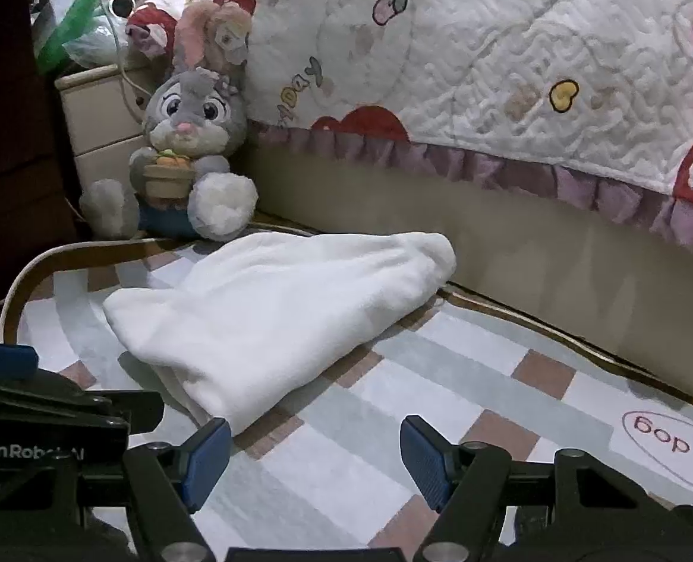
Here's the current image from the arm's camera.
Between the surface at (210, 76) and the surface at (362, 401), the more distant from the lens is the surface at (210, 76).
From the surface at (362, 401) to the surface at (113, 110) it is seventy-eight centimetres.
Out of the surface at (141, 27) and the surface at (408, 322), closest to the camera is the surface at (408, 322).
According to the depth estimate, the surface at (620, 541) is five centimetres from the camera.
